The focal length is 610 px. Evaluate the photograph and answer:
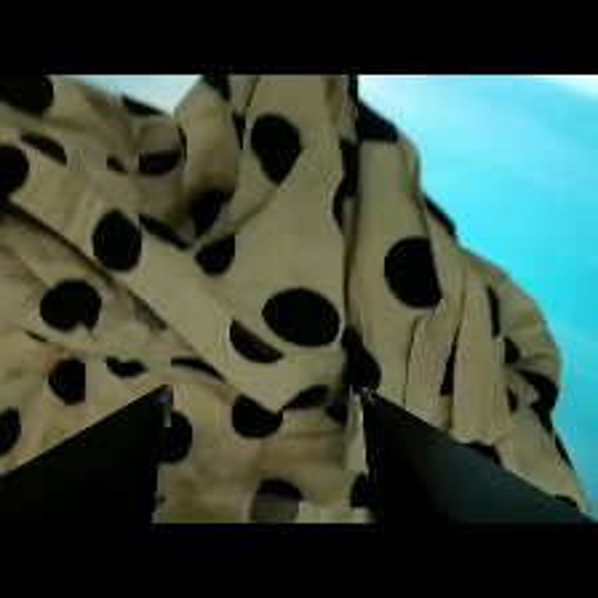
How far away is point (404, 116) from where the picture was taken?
0.290m

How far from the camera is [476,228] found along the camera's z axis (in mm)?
288

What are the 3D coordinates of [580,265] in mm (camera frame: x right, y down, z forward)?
(147, -30, 282)

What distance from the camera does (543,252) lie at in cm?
28.4

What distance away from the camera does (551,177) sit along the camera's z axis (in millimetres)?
281

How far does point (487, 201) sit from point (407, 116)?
2.17 inches

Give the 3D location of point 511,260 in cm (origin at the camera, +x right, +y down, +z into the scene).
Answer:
(11.7, -3.3, 28.7)

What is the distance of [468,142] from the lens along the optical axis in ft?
0.947

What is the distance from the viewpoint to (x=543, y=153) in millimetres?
282

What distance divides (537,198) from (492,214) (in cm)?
2.1

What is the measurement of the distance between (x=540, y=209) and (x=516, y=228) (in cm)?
1.3

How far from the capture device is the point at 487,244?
0.288 metres

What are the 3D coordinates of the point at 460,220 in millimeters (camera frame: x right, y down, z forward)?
(94, -52, 289)

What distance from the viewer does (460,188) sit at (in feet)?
0.951

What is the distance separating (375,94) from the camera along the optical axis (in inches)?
11.42

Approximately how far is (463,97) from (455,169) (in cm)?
3.3
